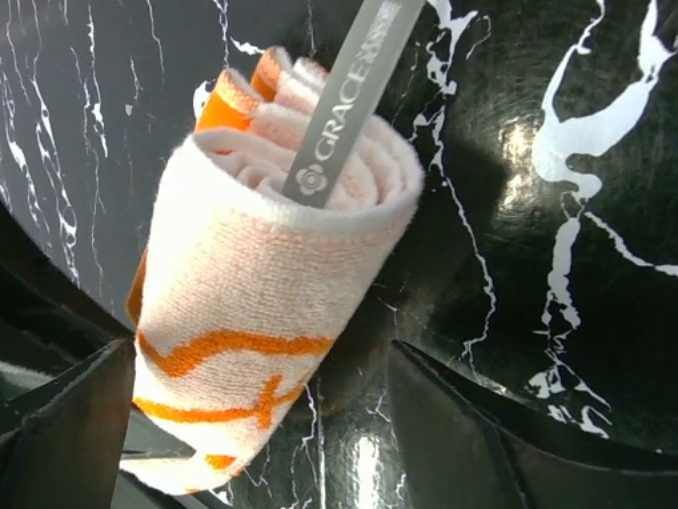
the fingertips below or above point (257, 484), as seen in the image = above
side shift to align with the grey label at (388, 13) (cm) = 3.1 to the right
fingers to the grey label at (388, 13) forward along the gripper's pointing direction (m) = 0.048
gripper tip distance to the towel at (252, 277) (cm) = 3.6
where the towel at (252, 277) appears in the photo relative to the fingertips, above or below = above
